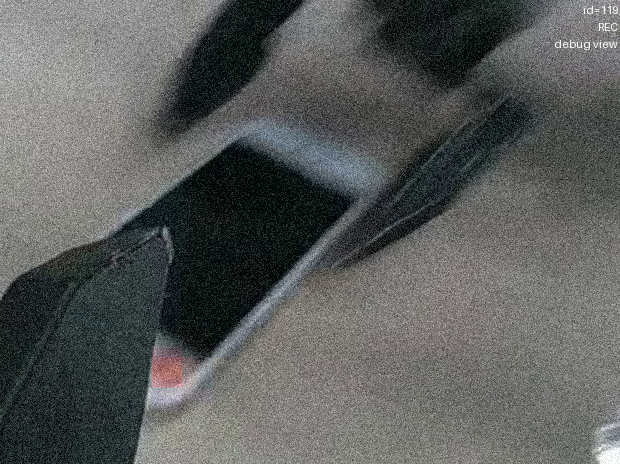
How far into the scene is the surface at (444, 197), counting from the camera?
9.4 inches

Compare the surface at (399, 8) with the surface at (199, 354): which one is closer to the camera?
the surface at (199, 354)

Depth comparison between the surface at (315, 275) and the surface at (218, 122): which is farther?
the surface at (218, 122)

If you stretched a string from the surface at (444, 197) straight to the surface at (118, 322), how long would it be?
6.6 inches

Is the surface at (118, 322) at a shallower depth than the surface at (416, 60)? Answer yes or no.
yes

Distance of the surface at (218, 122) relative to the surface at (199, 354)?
4.1 inches

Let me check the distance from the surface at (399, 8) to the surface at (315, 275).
3.5 inches

